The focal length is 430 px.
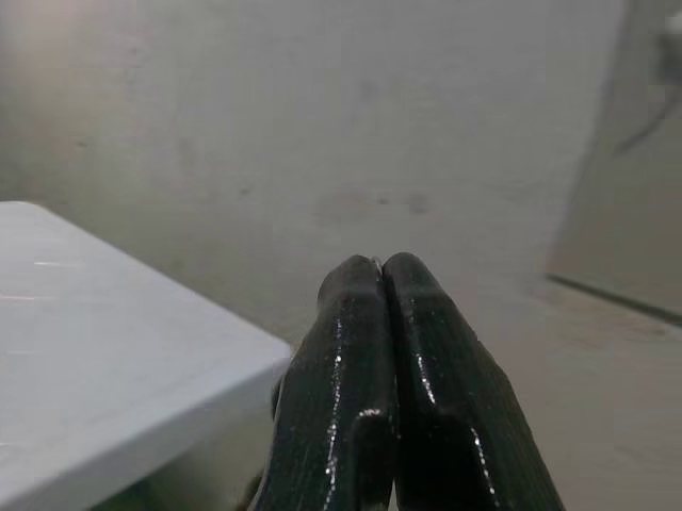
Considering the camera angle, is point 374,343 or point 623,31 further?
point 623,31

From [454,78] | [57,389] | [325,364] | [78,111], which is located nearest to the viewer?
[325,364]

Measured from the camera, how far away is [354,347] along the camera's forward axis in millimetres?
64

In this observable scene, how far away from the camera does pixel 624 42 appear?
301 millimetres

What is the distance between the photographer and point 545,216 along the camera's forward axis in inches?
13.76

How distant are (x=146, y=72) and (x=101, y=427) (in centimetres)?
71.7

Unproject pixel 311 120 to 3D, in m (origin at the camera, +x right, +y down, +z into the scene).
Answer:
(-0.034, -0.157, 0.520)

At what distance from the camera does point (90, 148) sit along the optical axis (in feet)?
3.067

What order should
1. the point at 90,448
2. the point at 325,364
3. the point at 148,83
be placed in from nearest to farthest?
the point at 325,364 < the point at 90,448 < the point at 148,83

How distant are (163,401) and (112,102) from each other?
752 millimetres

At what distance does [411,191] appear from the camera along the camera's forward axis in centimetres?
43.7

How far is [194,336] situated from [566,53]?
0.408m

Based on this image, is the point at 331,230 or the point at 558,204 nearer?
the point at 558,204

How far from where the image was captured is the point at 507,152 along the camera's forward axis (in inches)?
14.41

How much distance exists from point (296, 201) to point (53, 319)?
0.956 ft

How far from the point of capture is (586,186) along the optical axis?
0.325 m

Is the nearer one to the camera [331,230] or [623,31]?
[623,31]

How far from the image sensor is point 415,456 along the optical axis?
0.061m

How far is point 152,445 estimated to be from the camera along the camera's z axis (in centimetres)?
30.2

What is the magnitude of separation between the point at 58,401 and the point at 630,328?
0.425m

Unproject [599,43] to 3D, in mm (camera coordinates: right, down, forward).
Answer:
(188, -151, 313)

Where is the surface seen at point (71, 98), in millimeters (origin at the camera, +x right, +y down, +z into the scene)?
(-593, -338, 956)

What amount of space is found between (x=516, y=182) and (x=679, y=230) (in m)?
0.117
